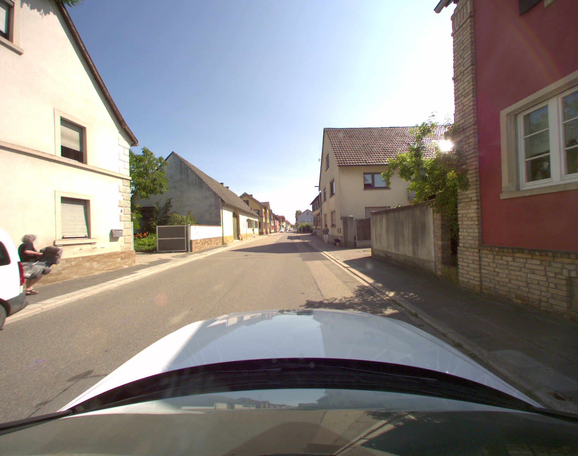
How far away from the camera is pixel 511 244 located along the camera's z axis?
3.82 meters

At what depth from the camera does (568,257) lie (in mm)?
2975

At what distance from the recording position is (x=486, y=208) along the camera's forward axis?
4261 millimetres

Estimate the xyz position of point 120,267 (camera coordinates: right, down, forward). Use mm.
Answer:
(-7254, 1695, 9078)

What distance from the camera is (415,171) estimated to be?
4.71 meters

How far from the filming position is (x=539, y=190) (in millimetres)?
3337

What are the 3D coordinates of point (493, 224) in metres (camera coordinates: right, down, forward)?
(3.83, -0.04, 4.13)

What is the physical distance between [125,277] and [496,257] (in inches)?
404

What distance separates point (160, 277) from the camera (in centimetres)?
753

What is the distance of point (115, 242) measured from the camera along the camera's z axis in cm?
903

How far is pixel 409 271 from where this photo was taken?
21.6 ft

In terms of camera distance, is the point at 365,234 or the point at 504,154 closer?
the point at 504,154

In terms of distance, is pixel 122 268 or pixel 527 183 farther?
pixel 122 268

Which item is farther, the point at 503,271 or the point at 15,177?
the point at 15,177

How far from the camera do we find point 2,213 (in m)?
5.77

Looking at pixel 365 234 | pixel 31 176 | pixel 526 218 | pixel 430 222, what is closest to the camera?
pixel 526 218

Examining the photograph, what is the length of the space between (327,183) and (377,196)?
20.1 ft

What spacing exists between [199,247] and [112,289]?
10648 millimetres

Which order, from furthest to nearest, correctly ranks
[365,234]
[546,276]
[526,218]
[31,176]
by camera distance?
1. [365,234]
2. [31,176]
3. [526,218]
4. [546,276]

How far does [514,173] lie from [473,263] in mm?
1784

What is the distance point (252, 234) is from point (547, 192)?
128 ft

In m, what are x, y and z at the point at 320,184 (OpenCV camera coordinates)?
(3.19, -4.82, 24.89)

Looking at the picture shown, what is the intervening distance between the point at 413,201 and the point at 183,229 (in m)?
14.2
